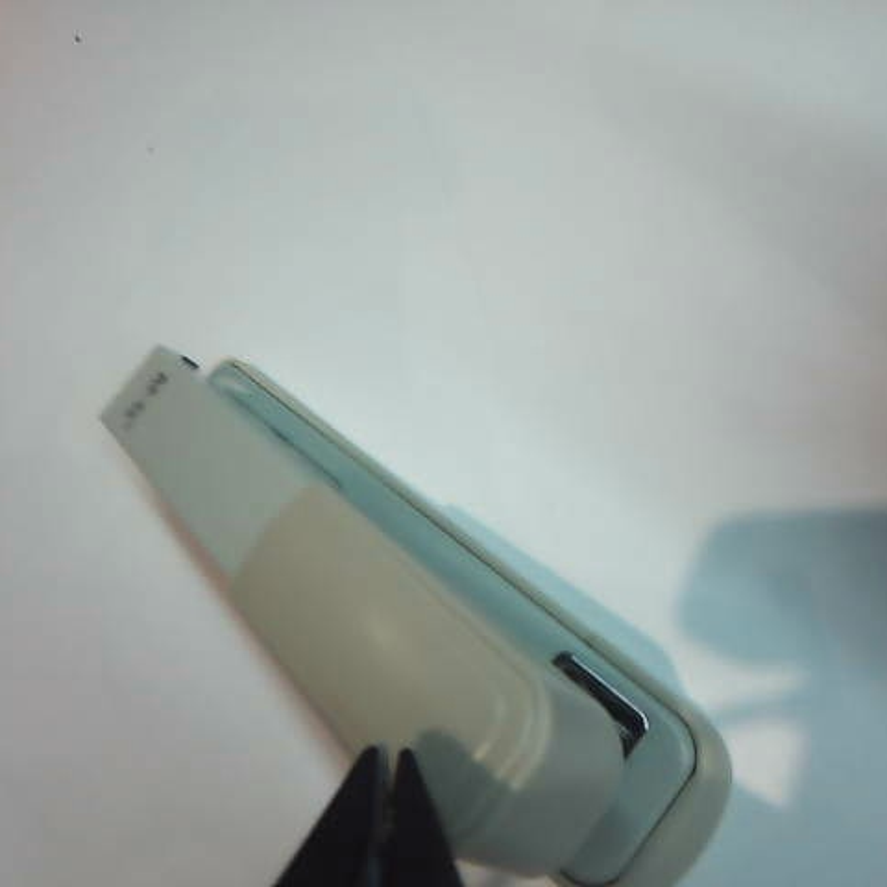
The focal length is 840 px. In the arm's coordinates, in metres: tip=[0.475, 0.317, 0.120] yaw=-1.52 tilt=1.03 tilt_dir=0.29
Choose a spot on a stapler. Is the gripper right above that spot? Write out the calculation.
Stapler: pixel (570, 771)
Going straight down, the gripper lands at: (449, 777)
Error right in the image ≈ 0.014 m
Error up in the image ≈ 0.001 m
Image right, in the arm's axes = (cos(yaw), sin(yaw)) = (cos(-1.52), sin(-1.52)) = (0.051, -0.999)
Image up, in the arm's axes = (-sin(yaw), cos(yaw)) = (0.999, 0.051)
Move = error right × image right + error up × image up = 0.014 × (0.051, -0.999) + 0.001 × (0.999, 0.051) = (0.002, -0.014) m
Target = tip + move = (0.475, 0.317) + (0.002, -0.014) = (0.477, 0.303) m
Length of the move = √(0.002² + (-0.014)²) = 0.014 m
Lined up (within 0.02 m)? 0.014 < 0.02, so yes
